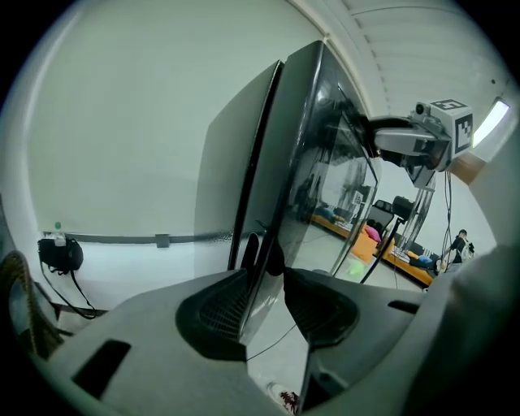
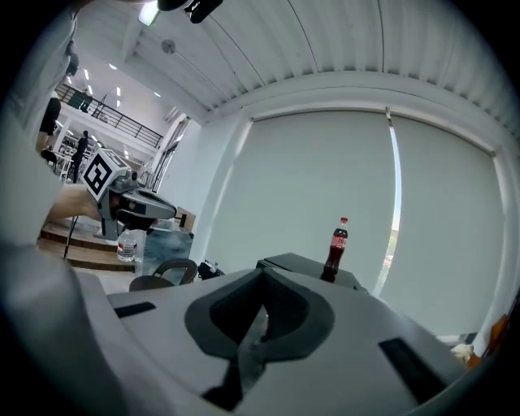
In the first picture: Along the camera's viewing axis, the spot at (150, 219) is 0.53 metres out.
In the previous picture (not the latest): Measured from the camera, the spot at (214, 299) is 0.05 metres away.
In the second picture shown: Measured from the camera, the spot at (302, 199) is 1.02 metres away.
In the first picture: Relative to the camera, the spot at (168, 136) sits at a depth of 0.43 metres.
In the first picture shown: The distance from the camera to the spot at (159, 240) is 0.60 metres.
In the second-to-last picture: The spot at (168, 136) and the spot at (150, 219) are 0.44 metres apart.
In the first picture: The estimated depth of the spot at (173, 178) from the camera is 0.52 metres.
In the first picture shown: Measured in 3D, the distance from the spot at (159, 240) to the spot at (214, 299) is 0.83 metres.
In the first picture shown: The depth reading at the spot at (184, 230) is 0.68 metres.
